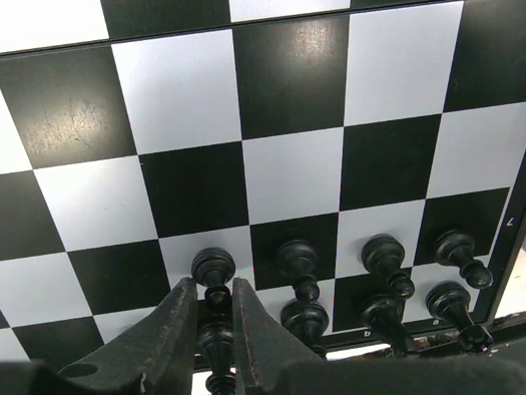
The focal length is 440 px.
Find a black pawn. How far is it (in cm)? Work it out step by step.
Location: (454, 244)
Endpoints: (438, 238), (492, 277)
Apparent span = √((492 − 438)² + (277 − 238)²) = 67 px
True span ≈ 2.3 cm
Distance = focal length × true span / apparent span = 440 × 2.3 / 67 = 15.1 cm
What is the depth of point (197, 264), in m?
0.15
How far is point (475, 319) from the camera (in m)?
0.20
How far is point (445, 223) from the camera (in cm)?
16.0
